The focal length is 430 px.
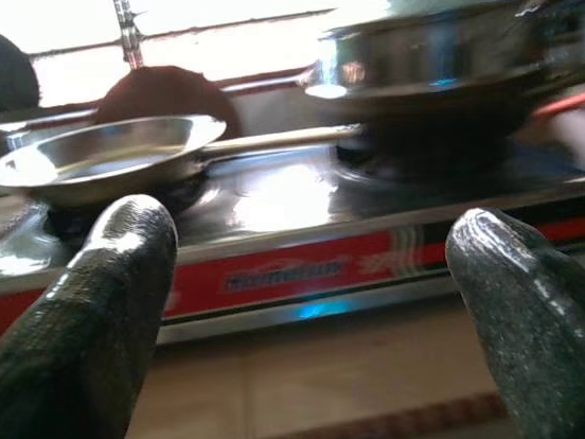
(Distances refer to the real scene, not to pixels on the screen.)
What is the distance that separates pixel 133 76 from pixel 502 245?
77.6 centimetres

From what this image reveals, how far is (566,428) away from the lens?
0.210ft

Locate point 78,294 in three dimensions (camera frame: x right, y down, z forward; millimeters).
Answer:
(-32, 11, 63)

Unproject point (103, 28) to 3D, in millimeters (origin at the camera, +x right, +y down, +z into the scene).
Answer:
(-382, -386, 836)

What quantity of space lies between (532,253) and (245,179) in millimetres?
466

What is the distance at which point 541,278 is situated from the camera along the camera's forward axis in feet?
0.231

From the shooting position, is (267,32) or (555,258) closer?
(555,258)

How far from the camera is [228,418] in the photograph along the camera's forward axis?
1.009 ft

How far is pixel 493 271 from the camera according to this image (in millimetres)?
83

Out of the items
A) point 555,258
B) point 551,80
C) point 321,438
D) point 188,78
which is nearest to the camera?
point 555,258

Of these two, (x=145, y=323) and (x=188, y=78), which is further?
(x=188, y=78)

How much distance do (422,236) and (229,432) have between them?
0.210 meters

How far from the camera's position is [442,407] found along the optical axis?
29.4cm

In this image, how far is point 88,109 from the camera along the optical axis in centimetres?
77.3

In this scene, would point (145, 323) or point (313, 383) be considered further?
point (313, 383)

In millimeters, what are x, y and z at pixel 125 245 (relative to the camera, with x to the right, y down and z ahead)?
(-31, 5, 78)

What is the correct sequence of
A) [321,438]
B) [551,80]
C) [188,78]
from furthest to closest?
1. [188,78]
2. [551,80]
3. [321,438]

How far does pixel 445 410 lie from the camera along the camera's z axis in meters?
0.293

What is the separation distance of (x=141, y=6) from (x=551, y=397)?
947 mm

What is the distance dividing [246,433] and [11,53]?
884 millimetres

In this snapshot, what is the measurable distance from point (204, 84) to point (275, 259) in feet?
1.636

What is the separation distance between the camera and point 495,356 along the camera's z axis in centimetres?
8.4

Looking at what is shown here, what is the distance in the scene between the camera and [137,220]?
0.290 feet
